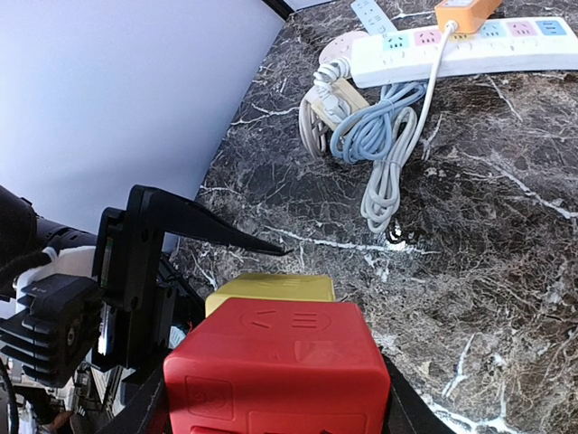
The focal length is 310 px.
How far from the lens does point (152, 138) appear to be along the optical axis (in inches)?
24.28

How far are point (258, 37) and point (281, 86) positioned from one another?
237 mm

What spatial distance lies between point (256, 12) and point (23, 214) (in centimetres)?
76.6

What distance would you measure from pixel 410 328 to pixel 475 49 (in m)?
0.32

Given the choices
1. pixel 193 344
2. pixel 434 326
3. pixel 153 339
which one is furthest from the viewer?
pixel 434 326

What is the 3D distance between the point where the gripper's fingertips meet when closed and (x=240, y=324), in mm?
22

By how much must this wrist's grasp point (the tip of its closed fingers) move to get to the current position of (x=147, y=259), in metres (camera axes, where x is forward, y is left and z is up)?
(0.081, 0.081, 0.027)

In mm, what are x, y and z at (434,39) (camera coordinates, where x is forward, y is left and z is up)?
(301, -187, 217)

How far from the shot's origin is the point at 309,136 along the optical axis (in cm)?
39.5

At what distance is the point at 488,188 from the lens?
0.28 m

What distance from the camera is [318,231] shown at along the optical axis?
1.408ft

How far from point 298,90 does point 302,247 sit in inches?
12.11

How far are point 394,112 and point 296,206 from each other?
0.20 m

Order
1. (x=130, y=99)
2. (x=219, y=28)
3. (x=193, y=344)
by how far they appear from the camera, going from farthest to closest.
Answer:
(x=219, y=28)
(x=130, y=99)
(x=193, y=344)

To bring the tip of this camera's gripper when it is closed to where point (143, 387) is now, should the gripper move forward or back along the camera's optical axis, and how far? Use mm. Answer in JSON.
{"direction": "back", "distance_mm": 26}

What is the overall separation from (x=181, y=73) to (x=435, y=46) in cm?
53.1

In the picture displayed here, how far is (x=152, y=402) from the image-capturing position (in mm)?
66

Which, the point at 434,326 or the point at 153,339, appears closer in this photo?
the point at 153,339

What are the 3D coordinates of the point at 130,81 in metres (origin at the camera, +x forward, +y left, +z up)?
(0.553, 0.314, 0.284)

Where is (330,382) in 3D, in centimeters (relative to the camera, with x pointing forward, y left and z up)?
(7.0, -1.3, -4.1)

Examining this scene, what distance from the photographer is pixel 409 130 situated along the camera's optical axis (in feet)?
1.11

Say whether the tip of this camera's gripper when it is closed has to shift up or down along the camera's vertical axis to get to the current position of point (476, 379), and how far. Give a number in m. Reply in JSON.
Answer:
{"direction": "down", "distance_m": 0.107}

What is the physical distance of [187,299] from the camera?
569 millimetres

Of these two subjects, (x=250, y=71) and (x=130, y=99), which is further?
(x=250, y=71)

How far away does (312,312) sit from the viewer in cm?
10.8

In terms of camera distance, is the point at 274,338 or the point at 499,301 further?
the point at 499,301

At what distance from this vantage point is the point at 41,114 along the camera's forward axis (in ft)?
1.49
